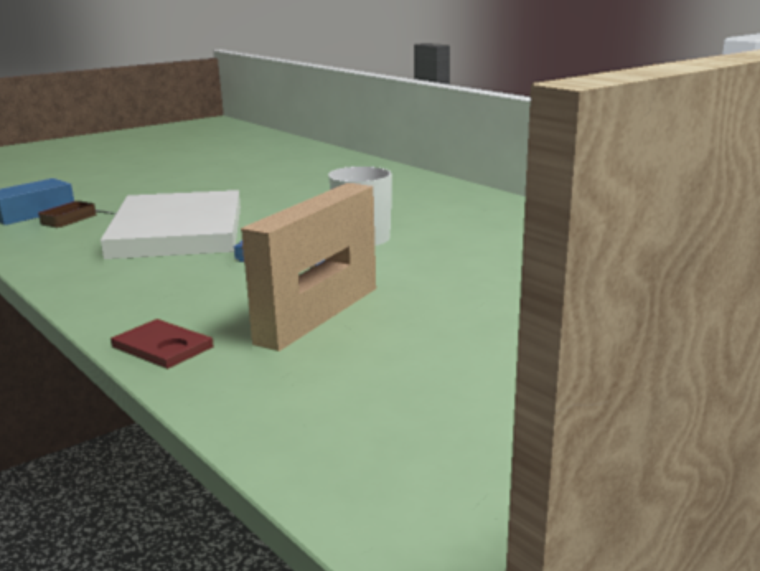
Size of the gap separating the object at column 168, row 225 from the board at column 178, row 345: 22.4 centimetres
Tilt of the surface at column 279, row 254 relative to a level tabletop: 90°
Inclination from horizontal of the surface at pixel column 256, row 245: 90°
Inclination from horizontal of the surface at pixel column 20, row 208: 90°
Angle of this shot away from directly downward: 69°
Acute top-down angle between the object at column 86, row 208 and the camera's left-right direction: 60°
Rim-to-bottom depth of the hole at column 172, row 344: 0.6 centimetres
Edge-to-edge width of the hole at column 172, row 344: 2.8 centimetres
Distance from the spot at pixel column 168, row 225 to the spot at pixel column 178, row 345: 32.9 centimetres
